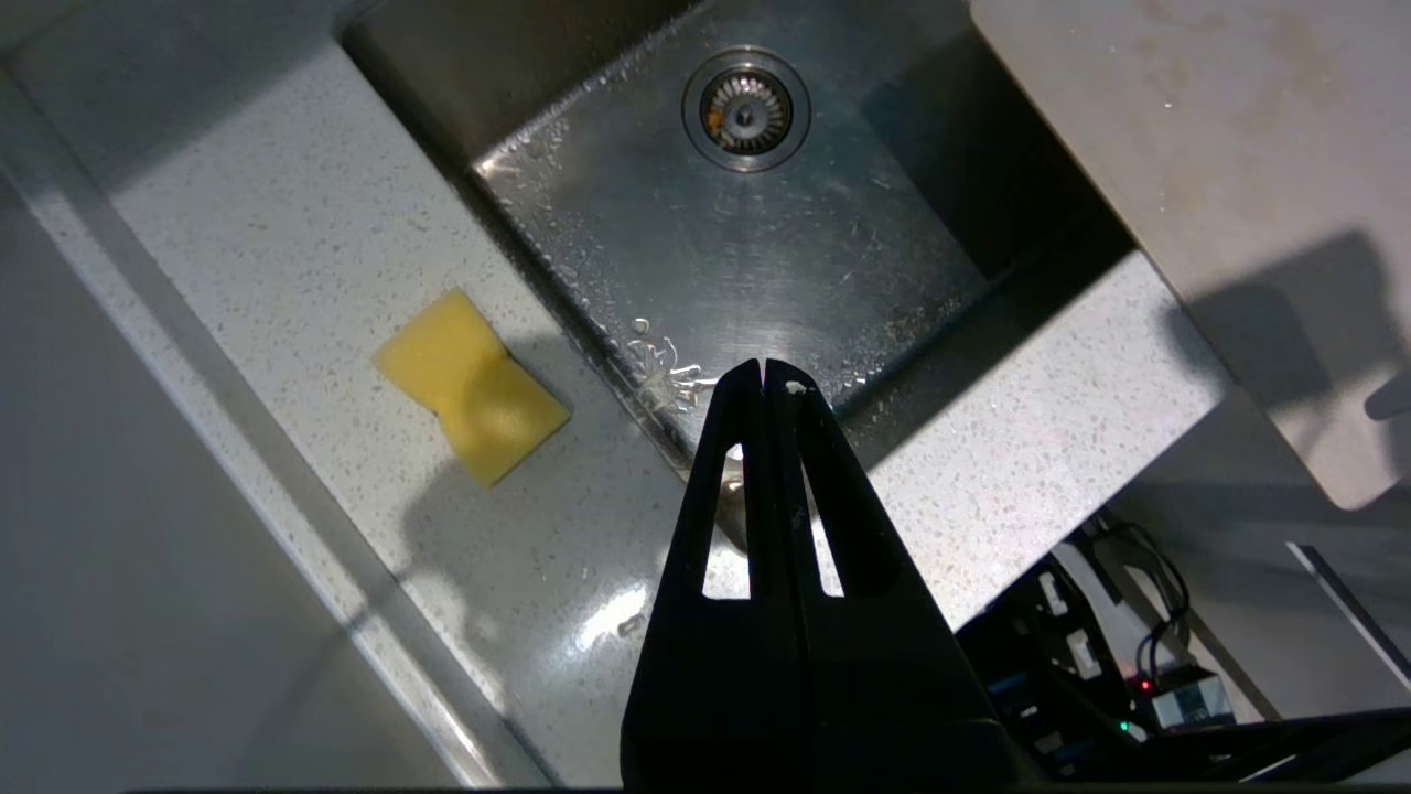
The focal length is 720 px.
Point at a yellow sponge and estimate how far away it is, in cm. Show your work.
Pixel: (473, 387)
Edges: (411, 320), (529, 454)
Size in the image = √((529 - 411)² + (454 - 320)²) = 179 px
Physical size ≈ 9.7 cm
Distance from the camera = focal length × physical size / size in the image = 720 × 9.7 / 179 = 39.0 cm
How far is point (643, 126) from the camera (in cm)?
66.8
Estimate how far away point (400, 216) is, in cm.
40.6
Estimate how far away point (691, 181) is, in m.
0.671
